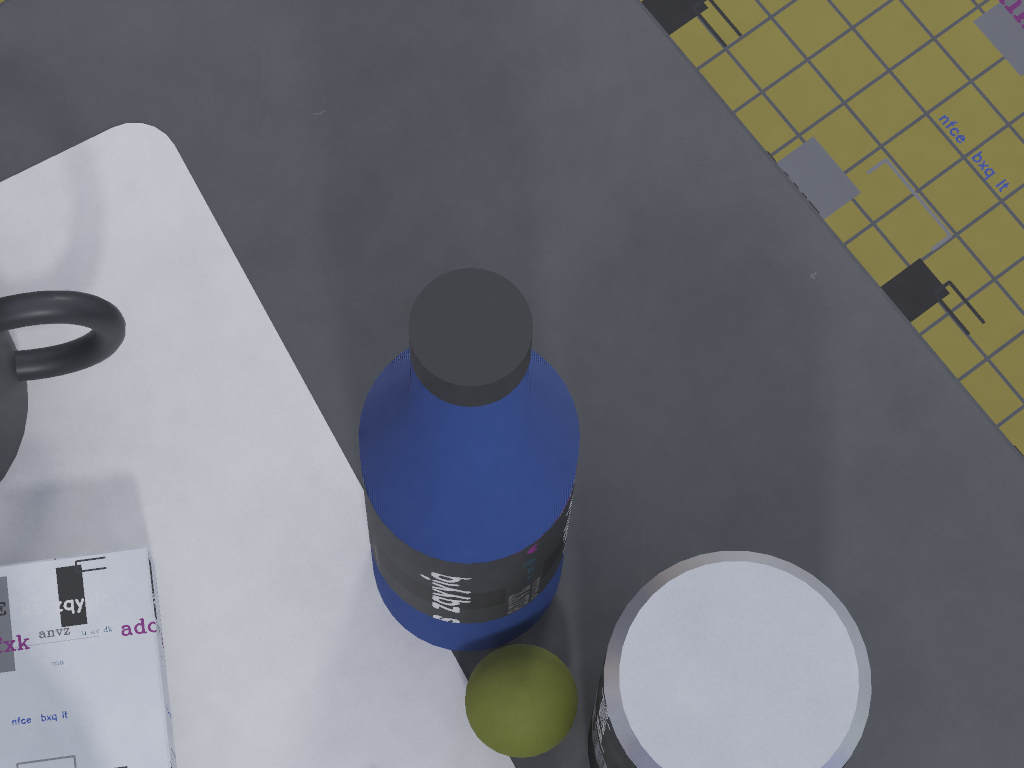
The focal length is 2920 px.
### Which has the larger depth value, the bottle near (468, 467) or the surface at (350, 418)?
The surface at (350, 418).

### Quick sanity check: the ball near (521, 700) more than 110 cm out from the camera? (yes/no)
No.

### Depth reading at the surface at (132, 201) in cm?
About 95.7 cm.

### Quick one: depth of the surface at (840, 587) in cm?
About 92.3 cm.

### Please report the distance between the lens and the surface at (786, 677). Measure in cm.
About 80.2 cm.

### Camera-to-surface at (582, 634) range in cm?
About 91.7 cm.

